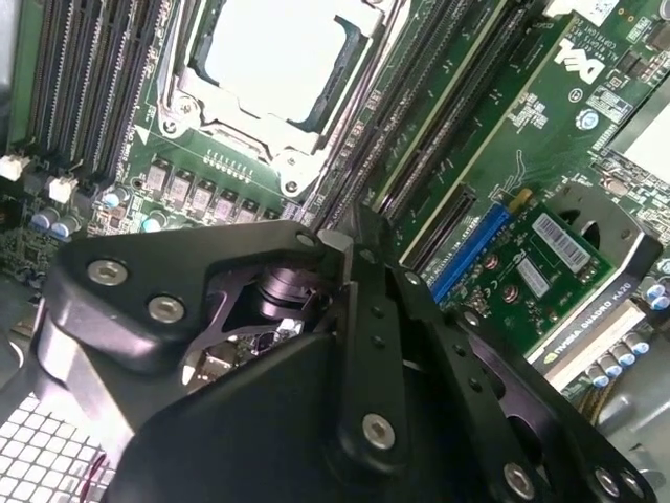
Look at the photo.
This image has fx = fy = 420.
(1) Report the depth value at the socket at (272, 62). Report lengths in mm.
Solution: 153
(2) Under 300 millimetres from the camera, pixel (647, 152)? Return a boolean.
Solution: True
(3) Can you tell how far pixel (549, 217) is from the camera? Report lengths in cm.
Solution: 15.2
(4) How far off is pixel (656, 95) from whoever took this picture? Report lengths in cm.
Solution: 15.7
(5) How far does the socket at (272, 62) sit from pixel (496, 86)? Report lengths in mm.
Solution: 82
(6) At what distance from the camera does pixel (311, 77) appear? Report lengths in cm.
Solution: 15.5
